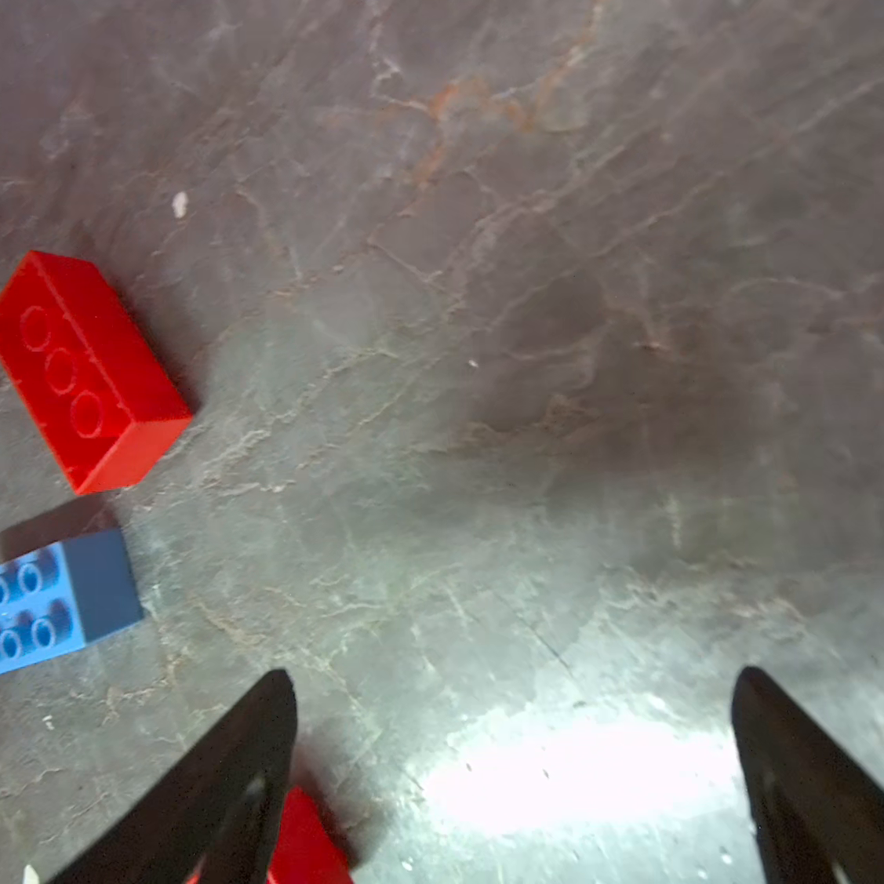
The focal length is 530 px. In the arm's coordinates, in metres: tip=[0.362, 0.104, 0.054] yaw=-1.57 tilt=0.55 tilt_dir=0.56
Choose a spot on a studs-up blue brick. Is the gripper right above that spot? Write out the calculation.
Studs-up blue brick: pixel (44, 604)
Going straight down, the gripper lands at: (568, 614)
Gap right in the picture ≈ -0.162 m
Gap up in the picture ≈ -0.010 m
Picture right, in the arm's axes = (cos(yaw), sin(yaw)) = (cos(-1.57), sin(-1.57)) = (0.001, -1.000)
Picture up, in the arm's axes = (-sin(yaw), cos(yaw)) = (1.000, 0.001)
Move = gap right × picture right + gap up × picture up = -0.162 × (0.001, -1.000) + (-0.010) × (1.000, 0.001) = (-0.010, 0.162) m
Target = tip + move = (0.362, 0.104) + (-0.010, 0.162) = (0.352, 0.266) m
Distance to move = √((-0.010)² + 0.162²) = 0.162 m
Lined up (within 0.02 m)? 0.162 ≥ 0.02, so no
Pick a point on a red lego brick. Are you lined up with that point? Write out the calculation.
Red lego brick: pixel (101, 398)
Going straight down, the gripper lands at: (568, 614)
Gap right in the picture ≈ -0.133 m
Gap up in the picture ≈ 0.050 m
Picture right, in the arm's axes = (cos(yaw), sin(yaw)) = (cos(-1.57), sin(-1.57)) = (0.001, -1.000)
Picture up, in the arm's axes = (-sin(yaw), cos(yaw)) = (1.000, 0.001)
Move = gap right × picture right + gap up × picture up = -0.133 × (0.001, -1.000) + 0.050 × (1.000, 0.001) = (0.050, 0.133) m
Target = tip + move = (0.362, 0.104) + (0.050, 0.133) = (0.412, 0.237) m
Distance to move = √(0.050² + 0.133²) = 0.142 m
Lined up (within 0.02 m)? 0.142 ≥ 0.02, so no
